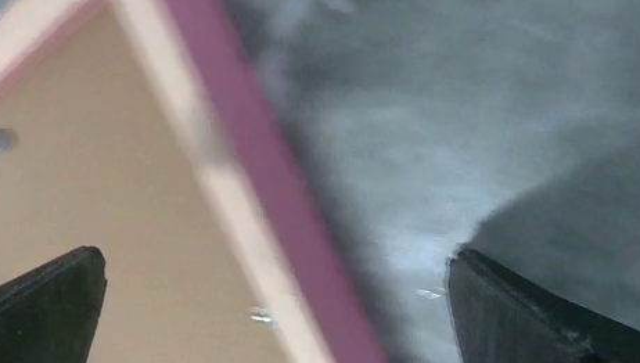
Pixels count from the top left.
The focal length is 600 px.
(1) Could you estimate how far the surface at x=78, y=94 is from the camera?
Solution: 201 mm
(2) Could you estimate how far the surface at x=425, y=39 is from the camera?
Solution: 136 mm
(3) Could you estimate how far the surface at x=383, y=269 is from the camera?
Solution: 169 mm
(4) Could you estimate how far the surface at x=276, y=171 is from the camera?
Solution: 165 mm
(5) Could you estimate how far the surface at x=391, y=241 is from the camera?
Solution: 164 mm
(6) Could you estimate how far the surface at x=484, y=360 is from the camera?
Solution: 122 mm
